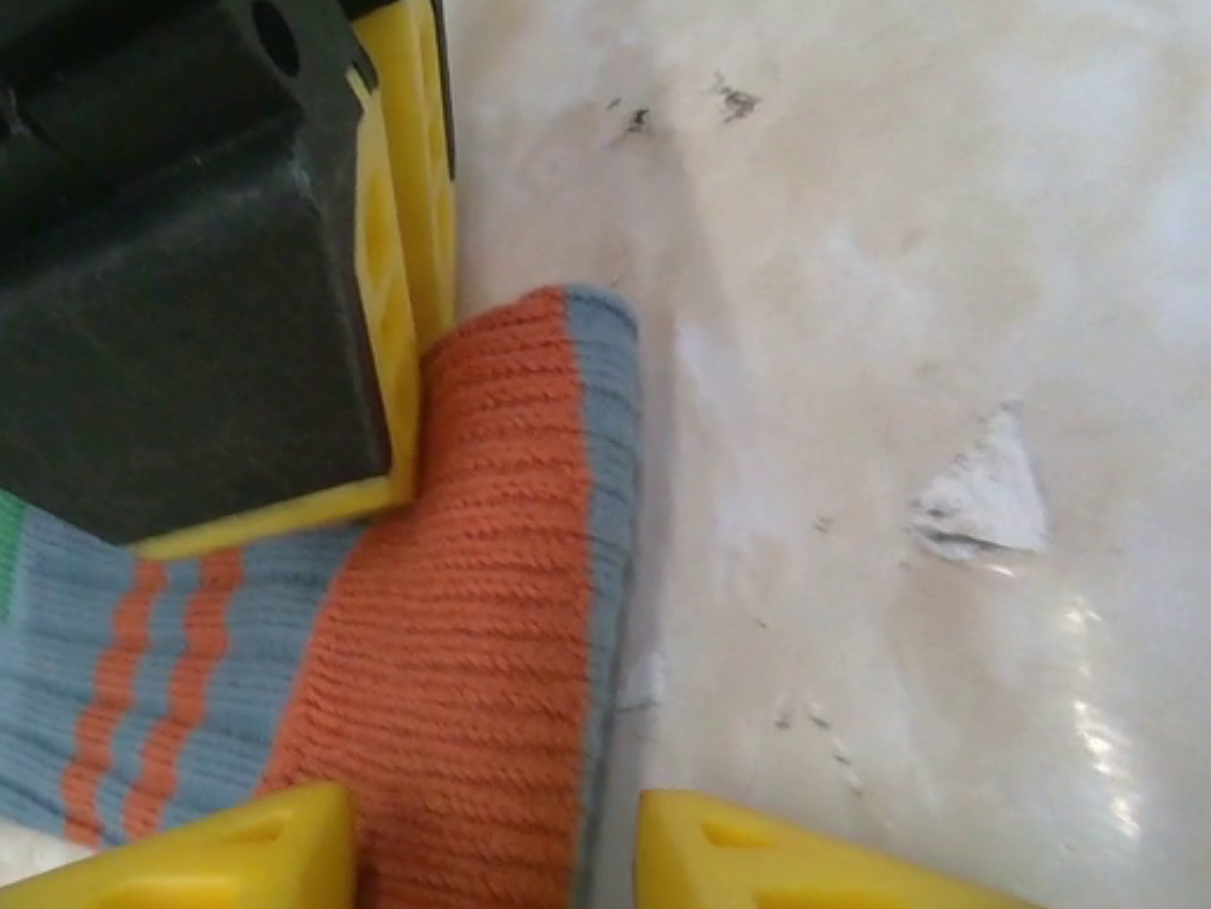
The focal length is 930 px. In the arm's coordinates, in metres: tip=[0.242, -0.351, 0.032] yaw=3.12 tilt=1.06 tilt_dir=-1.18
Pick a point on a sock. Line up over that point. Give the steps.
Sock: at (59, 682)
Going straight down, the gripper lands at: (513, 837)
Offset right in the picture ≈ -0.100 m
Offset up in the picture ≈ 0.032 m
Picture right, in the arm's axes = (cos(yaw), sin(yaw)) = (cos(3.12), sin(3.12)) = (-1.000, 0.022)
Picture up, in the arm's axes = (-sin(yaw), cos(yaw)) = (-0.022, -1.000)
Move = offset right * picture right + offset up * picture up = -0.100 * (-1.000, 0.022) + 0.032 * (-0.022, -1.000) = (0.099, -0.034) m
New position = tip + move = (0.242, -0.351) + (0.099, -0.034) = (0.341, -0.385) m
Distance to move = sqrt(0.099^2 + (-0.034)^2) = 0.105 m
Lined up before the move (within 0.02 m)? 0.105 >= 0.02, so no
